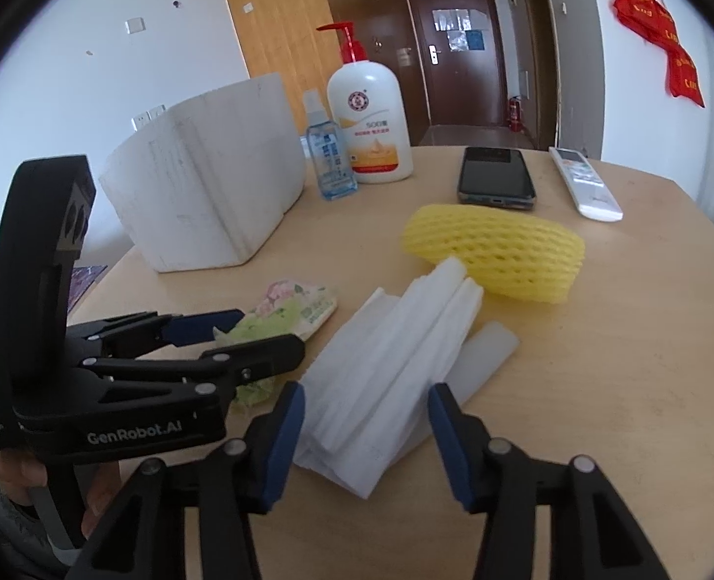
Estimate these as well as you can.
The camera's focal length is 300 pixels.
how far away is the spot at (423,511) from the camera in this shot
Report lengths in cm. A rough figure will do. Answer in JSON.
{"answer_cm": 10}

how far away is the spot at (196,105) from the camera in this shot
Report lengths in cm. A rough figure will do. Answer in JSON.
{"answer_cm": 18}

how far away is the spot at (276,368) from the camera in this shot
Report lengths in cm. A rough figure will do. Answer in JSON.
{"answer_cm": 14}

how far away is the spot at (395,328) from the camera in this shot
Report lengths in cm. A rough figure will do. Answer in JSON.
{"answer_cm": 13}

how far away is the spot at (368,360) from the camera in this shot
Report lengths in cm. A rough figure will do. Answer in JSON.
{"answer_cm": 12}

